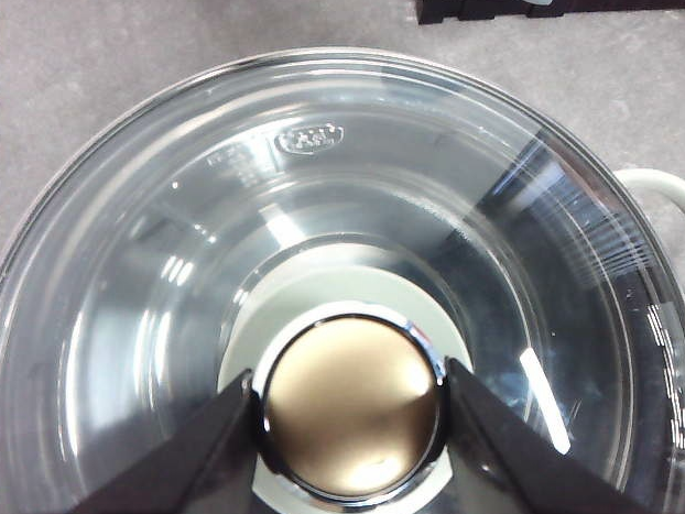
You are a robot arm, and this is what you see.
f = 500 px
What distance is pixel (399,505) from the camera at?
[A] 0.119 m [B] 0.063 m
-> A
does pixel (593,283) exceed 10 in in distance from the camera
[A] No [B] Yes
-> A
